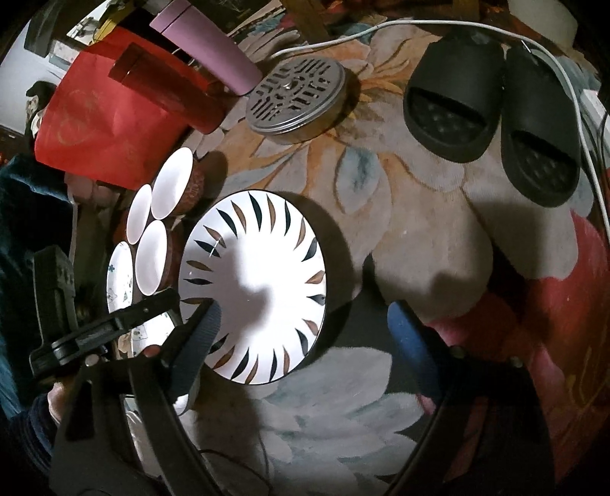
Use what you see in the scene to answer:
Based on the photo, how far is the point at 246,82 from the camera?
1.040ft

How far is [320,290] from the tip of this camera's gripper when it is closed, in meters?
0.062

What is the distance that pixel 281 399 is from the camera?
206 millimetres

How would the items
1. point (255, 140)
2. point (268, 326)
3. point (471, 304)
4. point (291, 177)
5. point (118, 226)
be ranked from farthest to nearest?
point (118, 226) → point (255, 140) → point (291, 177) → point (268, 326) → point (471, 304)

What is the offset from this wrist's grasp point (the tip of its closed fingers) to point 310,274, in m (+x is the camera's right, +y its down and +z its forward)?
(0.007, -0.009, 0.076)

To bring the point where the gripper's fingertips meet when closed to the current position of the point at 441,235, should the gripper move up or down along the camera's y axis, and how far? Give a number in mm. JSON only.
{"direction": "up", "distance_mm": 43}

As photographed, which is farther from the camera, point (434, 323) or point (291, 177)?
point (291, 177)

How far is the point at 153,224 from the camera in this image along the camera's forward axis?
0.992 feet

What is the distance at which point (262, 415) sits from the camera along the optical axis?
0.211 meters

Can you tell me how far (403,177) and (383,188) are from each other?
2.2 cm

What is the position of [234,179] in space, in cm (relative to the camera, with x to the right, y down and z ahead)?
(-9.0, -8.6, 30.0)

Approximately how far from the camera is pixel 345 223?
21.5 centimetres

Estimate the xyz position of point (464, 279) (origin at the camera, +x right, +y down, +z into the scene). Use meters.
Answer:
(0.134, 0.030, 0.155)

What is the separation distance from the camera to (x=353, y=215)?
0.213 metres

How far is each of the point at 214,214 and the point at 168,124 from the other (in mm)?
255

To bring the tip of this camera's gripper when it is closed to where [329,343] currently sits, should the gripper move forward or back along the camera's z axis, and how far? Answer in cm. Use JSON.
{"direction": "forward", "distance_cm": 6.9}

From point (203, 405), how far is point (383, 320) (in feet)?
0.910

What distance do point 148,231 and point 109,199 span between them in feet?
1.408

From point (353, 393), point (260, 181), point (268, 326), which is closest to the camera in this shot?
point (353, 393)

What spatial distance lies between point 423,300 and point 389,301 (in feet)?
0.097

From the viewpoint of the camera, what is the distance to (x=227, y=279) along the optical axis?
0.267 meters

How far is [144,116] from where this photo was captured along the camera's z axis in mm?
303

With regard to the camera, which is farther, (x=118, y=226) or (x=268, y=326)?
(x=118, y=226)

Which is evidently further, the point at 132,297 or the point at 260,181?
the point at 132,297

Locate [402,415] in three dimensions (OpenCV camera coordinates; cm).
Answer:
(8.9, 15.3, 15.0)

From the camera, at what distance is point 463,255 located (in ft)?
0.524

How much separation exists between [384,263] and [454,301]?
70 millimetres
